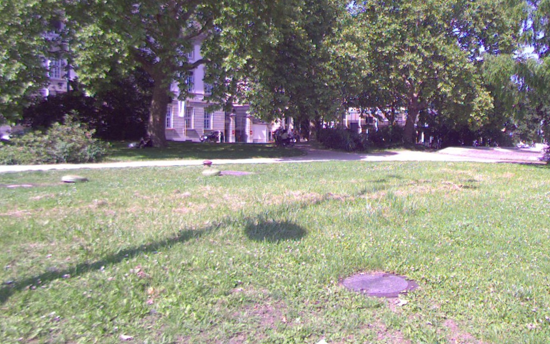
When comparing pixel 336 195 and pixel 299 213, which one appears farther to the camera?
pixel 336 195

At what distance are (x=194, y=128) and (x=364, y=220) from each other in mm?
65670

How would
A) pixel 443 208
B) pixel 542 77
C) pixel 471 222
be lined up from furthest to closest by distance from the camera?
pixel 542 77, pixel 443 208, pixel 471 222

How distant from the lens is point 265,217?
5763 mm

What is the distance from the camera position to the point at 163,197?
7.01 metres

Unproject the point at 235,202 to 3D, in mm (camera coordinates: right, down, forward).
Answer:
(-488, 379, 6591)

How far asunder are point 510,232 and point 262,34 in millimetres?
17112

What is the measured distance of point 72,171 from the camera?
45.1 ft

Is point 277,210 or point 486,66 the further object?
point 486,66

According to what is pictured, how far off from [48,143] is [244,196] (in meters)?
16.0

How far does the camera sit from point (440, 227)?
5666mm

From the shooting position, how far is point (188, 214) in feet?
19.7

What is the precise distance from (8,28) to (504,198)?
64.3ft

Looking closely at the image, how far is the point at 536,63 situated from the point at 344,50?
11168mm

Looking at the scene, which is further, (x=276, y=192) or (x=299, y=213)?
(x=276, y=192)

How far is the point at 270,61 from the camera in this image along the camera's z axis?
2486 centimetres

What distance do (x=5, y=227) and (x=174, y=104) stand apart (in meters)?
64.0

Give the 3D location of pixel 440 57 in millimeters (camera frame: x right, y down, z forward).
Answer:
(12359, -8200, 34775)

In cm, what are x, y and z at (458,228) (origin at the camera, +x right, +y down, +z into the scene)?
(222, 67, 566)

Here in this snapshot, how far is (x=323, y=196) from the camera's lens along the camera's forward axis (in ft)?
23.9

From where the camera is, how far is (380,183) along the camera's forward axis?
9.29m

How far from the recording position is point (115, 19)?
2102 cm

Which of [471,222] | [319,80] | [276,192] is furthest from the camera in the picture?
[319,80]
